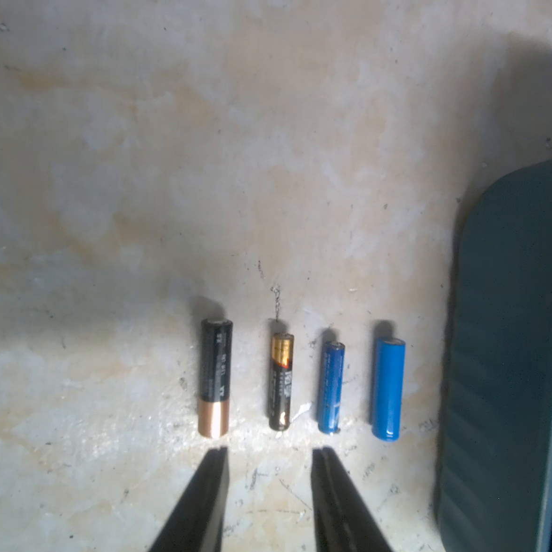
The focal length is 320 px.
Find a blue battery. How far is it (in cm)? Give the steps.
Pixel: (334, 350)
Edges: (327, 433), (334, 341)
Apparent span = √((334 − 327)² + (433 − 341)²) = 92 px
True span ≈ 4.3 cm
Distance = focal length × true span ÷ apparent span = 320 × 4.3 ÷ 92 = 15.0 cm
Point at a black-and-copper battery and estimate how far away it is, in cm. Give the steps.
Pixel: (215, 328)
Edges: (212, 437), (217, 319)
Apparent span = √((217 − 212)² + (437 − 319)²) = 118 px
True span ≈ 4.9 cm
Distance = focal length × true span ÷ apparent span = 320 × 4.9 ÷ 118 = 13.3 cm
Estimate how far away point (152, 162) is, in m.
0.13
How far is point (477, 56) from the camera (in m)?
0.16
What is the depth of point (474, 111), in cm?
16.5
